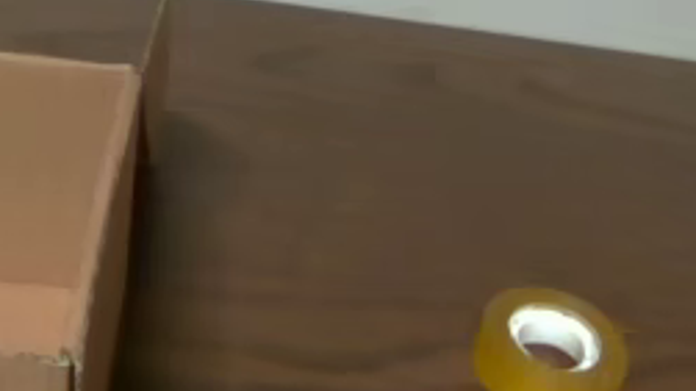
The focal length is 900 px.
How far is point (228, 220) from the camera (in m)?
0.405
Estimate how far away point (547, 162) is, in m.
0.484
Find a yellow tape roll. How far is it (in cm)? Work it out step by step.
Pixel: (531, 317)
Endpoints: (480, 333), (622, 380)
Apparent span = sqrt((622 - 480)**2 + (380 - 333)**2) = 150 px
Actual span ~ 5.3 cm
Distance = focal length * actual span / apparent span = 900 * 5.3 / 150 = 31.8 cm
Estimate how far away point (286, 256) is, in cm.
38.9
